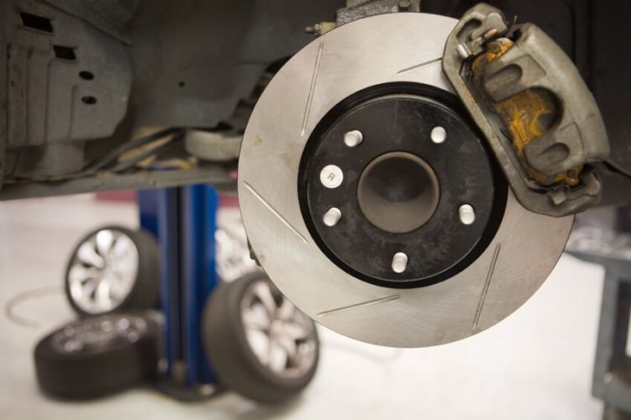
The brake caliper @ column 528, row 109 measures 0.10 m across.
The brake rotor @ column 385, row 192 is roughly 0.32 m across.
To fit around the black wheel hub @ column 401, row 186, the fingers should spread 0.19 m.
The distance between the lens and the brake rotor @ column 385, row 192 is 0.73 m.
